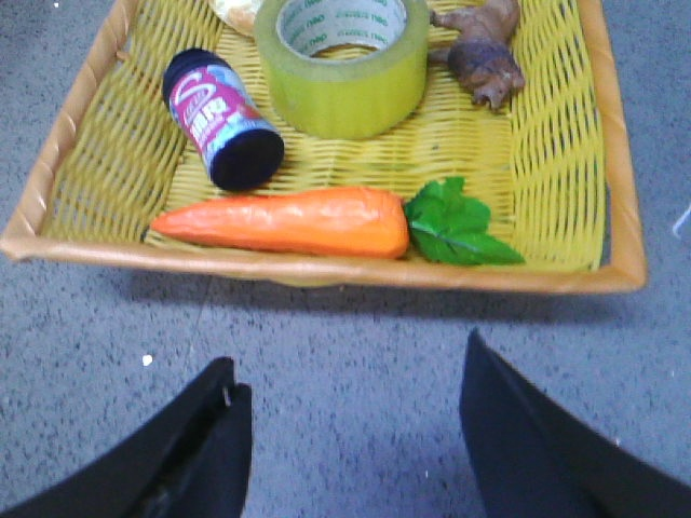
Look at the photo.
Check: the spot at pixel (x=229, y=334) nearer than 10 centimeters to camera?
No.
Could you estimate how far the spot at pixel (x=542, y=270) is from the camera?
24.0 centimeters.
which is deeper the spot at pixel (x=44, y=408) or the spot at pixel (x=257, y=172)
The spot at pixel (x=257, y=172).
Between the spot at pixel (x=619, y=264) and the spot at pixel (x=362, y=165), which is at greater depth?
The spot at pixel (x=362, y=165).
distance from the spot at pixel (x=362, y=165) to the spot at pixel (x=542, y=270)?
14.1 centimeters.
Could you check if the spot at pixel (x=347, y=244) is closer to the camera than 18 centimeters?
No.
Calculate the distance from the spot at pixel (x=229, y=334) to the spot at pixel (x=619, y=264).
19.5 centimeters.
